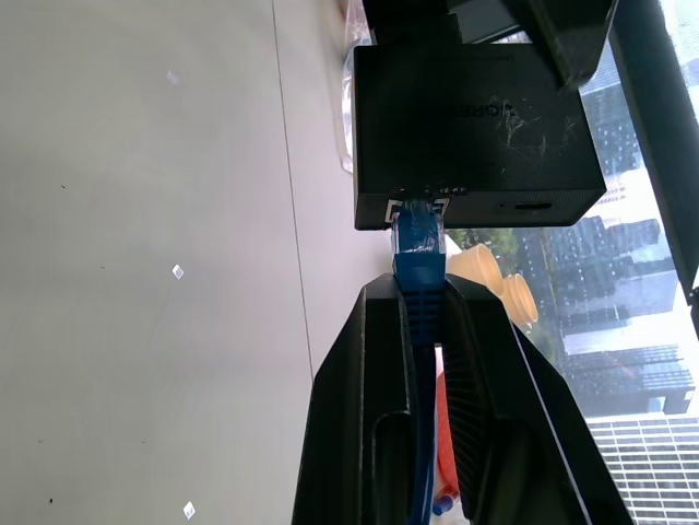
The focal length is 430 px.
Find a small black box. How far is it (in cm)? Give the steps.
Location: (472, 125)
Endpoints: (354, 138), (590, 133)
Apparent size = √((590 − 354)² + (138 − 133)²) = 236 px
Actual size ≈ 5.3 cm
Depth = focal length × actual size / apparent size = 430 × 5.3 / 236 = 9.7 cm
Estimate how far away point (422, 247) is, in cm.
9.0
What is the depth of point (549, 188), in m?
0.09
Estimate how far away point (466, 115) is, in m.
0.10
